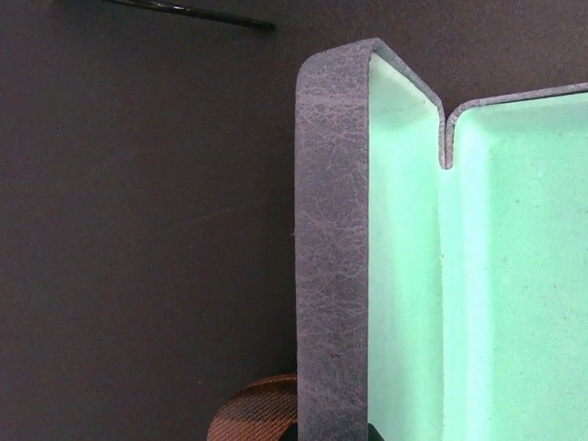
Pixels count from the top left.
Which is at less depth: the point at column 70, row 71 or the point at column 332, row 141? the point at column 332, row 141
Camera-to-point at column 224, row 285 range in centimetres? 17.4 centimeters
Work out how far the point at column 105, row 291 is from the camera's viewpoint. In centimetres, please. 19.8 centimeters
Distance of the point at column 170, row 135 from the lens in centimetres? 17.8 centimeters
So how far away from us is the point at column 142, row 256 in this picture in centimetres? 18.9 centimeters
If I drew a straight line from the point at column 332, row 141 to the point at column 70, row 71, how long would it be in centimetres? 17.2 centimeters
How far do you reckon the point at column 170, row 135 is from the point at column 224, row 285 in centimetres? 6.9 centimeters
